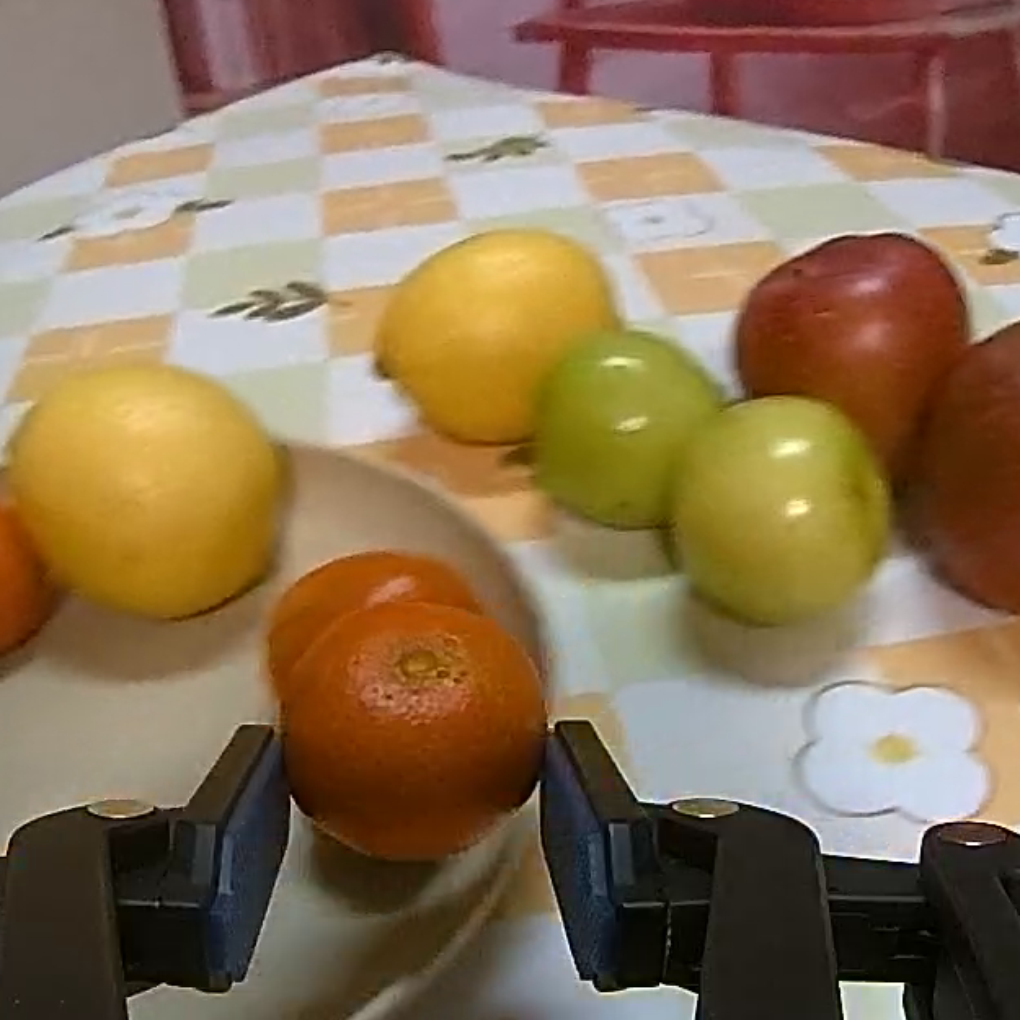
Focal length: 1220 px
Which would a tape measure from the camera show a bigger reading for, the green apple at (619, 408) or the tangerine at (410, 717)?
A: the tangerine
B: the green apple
B
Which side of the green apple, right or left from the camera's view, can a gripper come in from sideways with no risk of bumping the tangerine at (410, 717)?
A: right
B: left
A
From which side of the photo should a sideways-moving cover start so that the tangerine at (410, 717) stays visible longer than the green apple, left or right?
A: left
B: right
B
